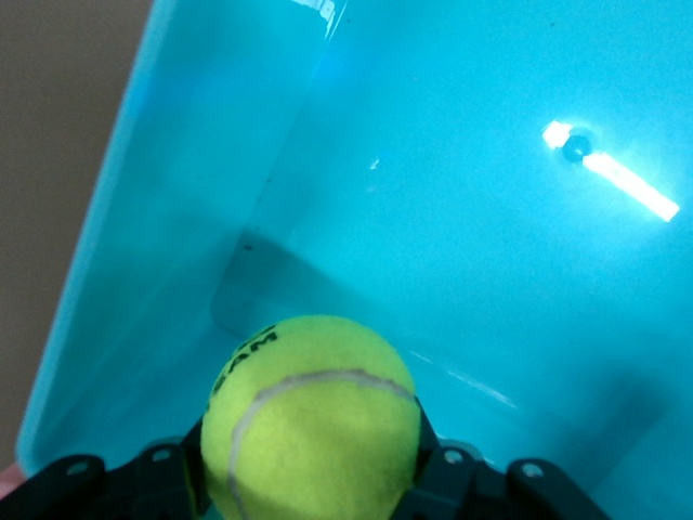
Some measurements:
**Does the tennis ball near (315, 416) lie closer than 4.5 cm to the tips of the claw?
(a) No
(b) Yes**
a

